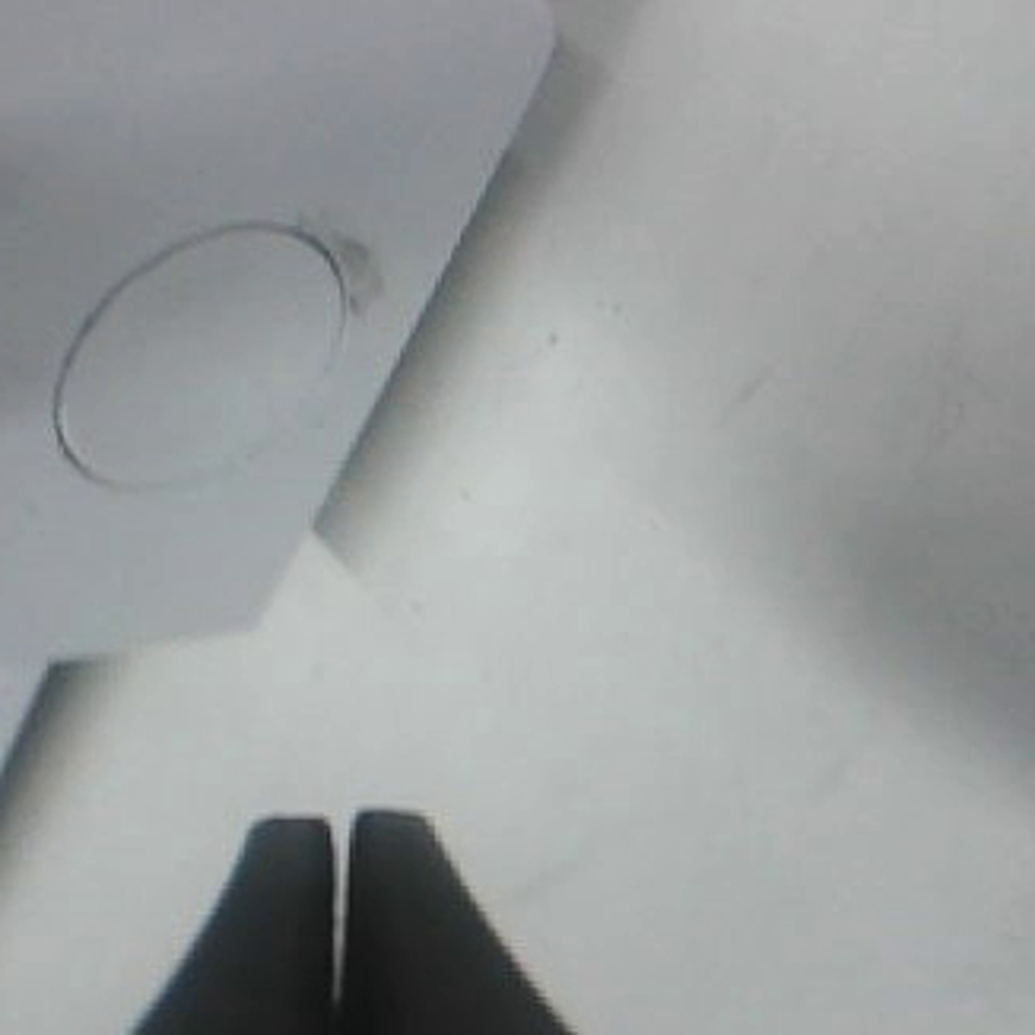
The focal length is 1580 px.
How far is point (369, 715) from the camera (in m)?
0.220
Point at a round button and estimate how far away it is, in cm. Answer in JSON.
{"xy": [207, 350], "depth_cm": 16.7}
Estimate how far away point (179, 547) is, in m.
0.189
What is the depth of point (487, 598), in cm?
20.2
